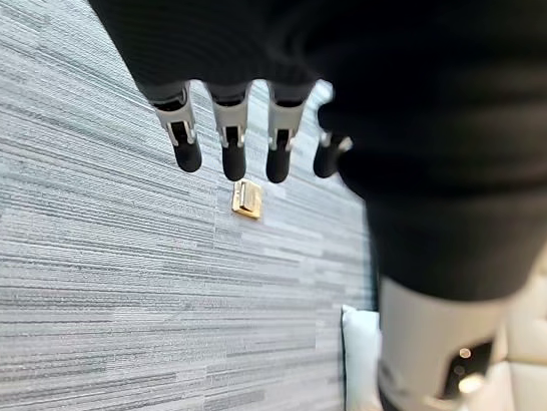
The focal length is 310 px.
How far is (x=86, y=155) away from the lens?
0.61 metres

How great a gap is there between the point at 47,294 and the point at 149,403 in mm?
294

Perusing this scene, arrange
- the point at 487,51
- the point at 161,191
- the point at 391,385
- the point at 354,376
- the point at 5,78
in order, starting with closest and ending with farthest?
the point at 487,51, the point at 391,385, the point at 5,78, the point at 161,191, the point at 354,376

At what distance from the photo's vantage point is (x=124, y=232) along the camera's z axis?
0.64 meters

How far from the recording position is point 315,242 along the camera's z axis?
1.02 meters

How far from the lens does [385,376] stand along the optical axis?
0.254ft

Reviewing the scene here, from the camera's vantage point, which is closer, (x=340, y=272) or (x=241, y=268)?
(x=241, y=268)

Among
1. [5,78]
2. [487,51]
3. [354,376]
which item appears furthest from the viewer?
[354,376]

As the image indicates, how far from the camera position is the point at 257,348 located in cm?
81.8

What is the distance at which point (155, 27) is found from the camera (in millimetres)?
79

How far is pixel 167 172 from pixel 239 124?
23.86 inches

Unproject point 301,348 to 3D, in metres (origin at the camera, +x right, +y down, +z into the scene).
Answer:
(0.083, 0.432, 0.918)

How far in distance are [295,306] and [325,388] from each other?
0.30 metres

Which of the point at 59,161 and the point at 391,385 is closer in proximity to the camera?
the point at 391,385

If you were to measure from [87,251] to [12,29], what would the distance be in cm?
40.1

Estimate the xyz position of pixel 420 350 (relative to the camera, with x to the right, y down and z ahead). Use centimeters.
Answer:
(3.0, 3.0, 6.3)

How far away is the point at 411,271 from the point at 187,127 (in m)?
0.13

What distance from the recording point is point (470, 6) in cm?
4.4

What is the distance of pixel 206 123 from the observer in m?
0.81

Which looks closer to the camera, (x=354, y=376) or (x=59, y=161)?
(x=59, y=161)

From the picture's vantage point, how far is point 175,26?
0.255 ft

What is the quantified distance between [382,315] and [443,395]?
0.77 inches

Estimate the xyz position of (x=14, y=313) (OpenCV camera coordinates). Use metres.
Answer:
(-0.412, 0.172, 0.501)
